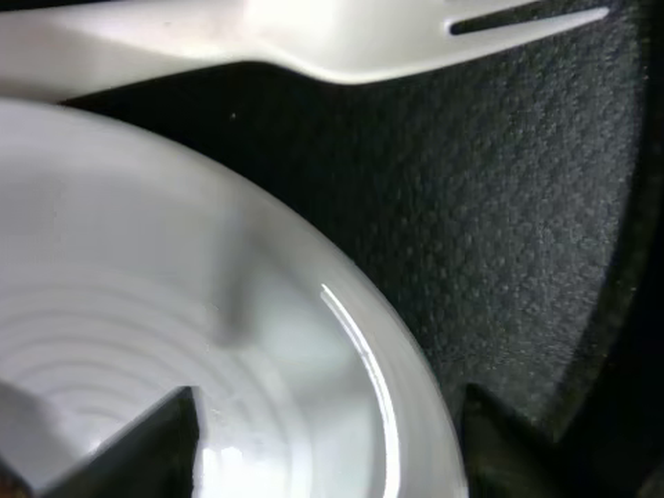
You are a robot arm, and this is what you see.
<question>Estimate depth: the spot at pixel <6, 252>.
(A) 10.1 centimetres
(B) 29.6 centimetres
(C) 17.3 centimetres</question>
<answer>(A)</answer>
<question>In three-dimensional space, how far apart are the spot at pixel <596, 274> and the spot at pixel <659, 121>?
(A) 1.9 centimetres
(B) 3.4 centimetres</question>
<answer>(B)</answer>
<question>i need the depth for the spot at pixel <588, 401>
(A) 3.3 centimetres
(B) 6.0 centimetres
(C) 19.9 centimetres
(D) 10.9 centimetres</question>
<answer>(D)</answer>
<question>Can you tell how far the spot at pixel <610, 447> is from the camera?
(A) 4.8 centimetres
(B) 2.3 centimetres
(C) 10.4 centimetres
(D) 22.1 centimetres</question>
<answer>(C)</answer>
